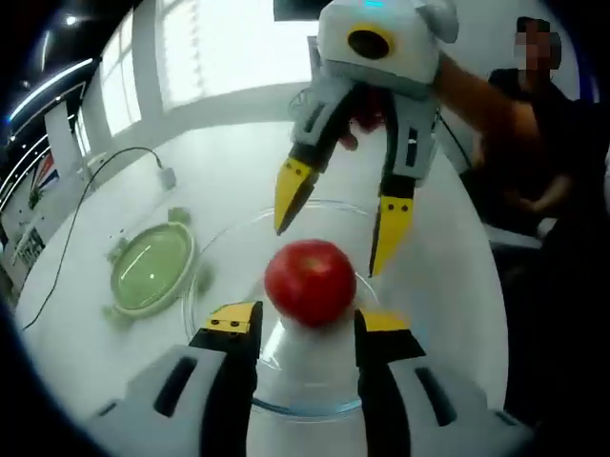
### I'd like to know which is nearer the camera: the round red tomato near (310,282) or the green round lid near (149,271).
the round red tomato

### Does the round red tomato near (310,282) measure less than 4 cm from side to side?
no

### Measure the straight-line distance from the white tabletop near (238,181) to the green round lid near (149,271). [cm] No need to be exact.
23 cm

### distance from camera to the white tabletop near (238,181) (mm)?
356 mm

